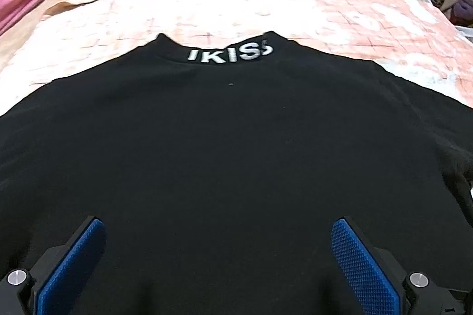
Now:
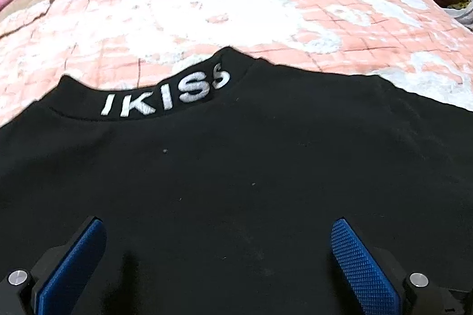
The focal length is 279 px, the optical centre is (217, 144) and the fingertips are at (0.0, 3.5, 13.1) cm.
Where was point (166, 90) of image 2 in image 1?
[232, 50]
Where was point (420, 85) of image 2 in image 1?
[408, 73]
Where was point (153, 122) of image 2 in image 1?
[222, 70]
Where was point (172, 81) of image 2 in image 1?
[236, 46]
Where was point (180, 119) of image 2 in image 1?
[241, 68]
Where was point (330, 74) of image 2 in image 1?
[338, 56]
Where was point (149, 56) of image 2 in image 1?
[215, 32]
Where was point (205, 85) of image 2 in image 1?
[257, 50]
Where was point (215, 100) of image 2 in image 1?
[263, 61]
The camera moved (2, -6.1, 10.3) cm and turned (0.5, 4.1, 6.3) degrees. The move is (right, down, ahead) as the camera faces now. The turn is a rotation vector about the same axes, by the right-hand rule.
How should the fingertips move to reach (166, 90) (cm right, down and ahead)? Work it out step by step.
In image 1: (232, 50)
Lens distortion: too large to triangulate
Depth ≈ 18.7 cm
Right of the camera = (x - centre x) · depth / focal length = (166 - 217) · 18.7 / 279 = -3.4 cm
Down from the camera = (y - centre y) · depth / focal length = (90 - 144) · 18.7 / 279 = -3.6 cm
From the fingertips = (right, down, depth) - fingertips = (-3.4, -3.6, 18.7) - (0.0, 3.5, 13.1) = (-3.4, -7.1, 5.6) cm
Between the fingers? no
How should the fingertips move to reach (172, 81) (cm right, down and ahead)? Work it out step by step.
In image 1: (236, 46)
Lens distortion: too large to triangulate
Depth ≈ 18.9 cm
Right of the camera = (x - centre x) · depth / focal length = (172 - 217) · 18.9 / 279 = -3.0 cm
Down from the camera = (y - centre y) · depth / focal length = (81 - 144) · 18.9 / 279 = -4.3 cm
From the fingertips = (right, down, depth) - fingertips = (-3.0, -4.3, 18.9) - (0.0, 3.5, 13.1) = (-3.0, -7.8, 5.8) cm
Between the fingers? no
